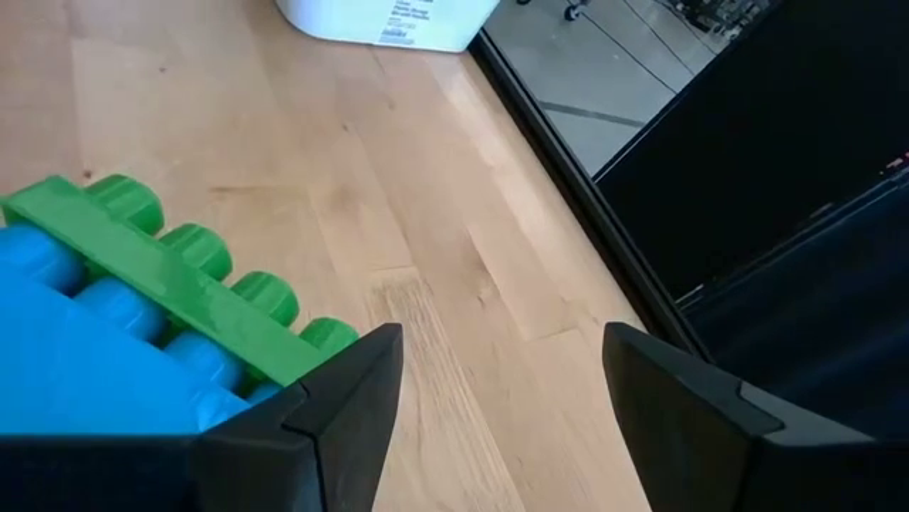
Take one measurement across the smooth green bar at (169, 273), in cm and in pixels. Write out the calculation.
Physical span ≈ 1.7 cm
Edge pixels: (154, 299), (180, 257)
Span in pixels = √((180 - 154)² + (299 - 257)²) = 49 px
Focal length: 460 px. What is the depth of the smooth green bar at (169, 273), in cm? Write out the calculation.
Depth = focal length · physical span / span in pixels = 460 · 1.7 / 49 = 16.0 cm
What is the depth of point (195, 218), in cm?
20.6
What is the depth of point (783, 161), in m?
1.08
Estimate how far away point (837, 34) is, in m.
1.01
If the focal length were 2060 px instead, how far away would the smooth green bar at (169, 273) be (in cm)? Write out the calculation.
Depth = focal length · physical span / span in pixels = 2060 · 1.7 / 49 = 71.5 cm
